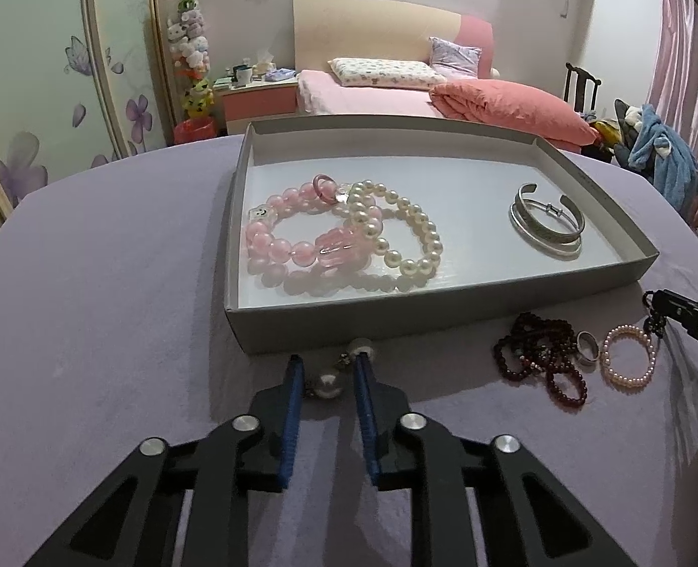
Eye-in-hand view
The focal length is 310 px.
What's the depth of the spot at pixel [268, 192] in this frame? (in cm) About 21.7 centimeters
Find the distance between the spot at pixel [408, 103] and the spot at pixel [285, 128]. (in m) About 1.335 meters
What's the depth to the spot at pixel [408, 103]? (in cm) About 130.4 centimeters
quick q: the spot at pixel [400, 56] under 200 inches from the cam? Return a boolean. True
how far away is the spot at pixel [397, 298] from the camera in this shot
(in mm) About 118 millimeters
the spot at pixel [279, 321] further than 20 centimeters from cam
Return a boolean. False
